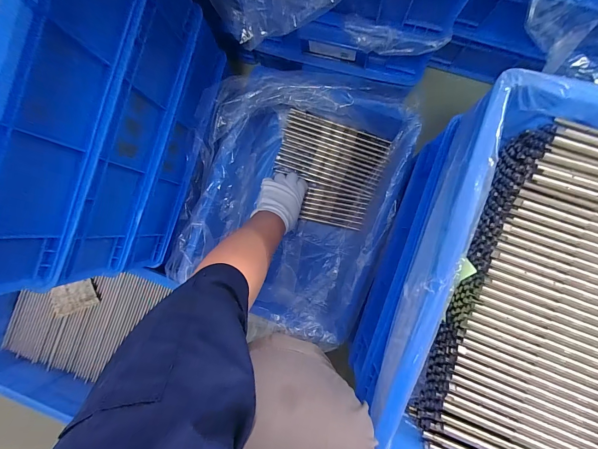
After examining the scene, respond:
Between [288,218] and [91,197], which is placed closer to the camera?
[91,197]

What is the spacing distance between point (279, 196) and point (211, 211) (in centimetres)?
12.0

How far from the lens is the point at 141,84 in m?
0.346

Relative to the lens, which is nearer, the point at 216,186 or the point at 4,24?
the point at 4,24

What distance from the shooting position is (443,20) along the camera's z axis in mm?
361

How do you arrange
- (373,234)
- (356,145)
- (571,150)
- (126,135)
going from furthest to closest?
(356,145) > (373,234) > (126,135) > (571,150)

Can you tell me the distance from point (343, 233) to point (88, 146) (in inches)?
16.86

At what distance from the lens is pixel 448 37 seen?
370mm

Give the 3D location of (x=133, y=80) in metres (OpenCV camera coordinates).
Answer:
(-0.190, -0.166, 0.329)

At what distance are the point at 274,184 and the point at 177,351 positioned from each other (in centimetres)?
36.3

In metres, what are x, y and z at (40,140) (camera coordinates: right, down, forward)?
(-0.233, -0.075, 0.258)

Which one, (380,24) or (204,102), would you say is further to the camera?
(204,102)

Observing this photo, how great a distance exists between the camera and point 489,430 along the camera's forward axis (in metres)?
0.296

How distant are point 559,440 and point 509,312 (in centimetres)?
12.6

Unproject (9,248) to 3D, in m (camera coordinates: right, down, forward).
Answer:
(-0.258, 0.022, 0.256)

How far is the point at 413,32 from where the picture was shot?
37.4cm

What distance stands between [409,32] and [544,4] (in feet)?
0.570

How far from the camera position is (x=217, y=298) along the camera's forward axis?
9.23 inches

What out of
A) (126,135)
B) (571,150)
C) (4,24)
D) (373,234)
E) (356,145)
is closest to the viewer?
(4,24)

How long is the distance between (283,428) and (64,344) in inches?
25.15

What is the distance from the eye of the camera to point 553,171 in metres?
0.286

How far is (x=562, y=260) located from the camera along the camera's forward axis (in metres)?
0.297

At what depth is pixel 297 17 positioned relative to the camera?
1.094 ft
